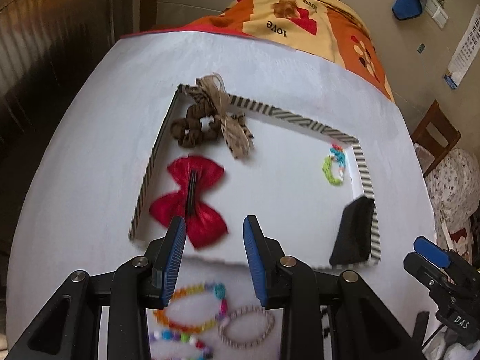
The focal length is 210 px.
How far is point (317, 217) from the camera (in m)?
0.269
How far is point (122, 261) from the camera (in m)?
0.194
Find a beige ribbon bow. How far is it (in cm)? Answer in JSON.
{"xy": [212, 84], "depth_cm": 25.0}
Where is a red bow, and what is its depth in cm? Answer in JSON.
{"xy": [194, 173], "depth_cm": 23.9}
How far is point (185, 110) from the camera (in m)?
0.306
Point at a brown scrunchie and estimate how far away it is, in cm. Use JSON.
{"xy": [185, 129], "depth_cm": 25.4}
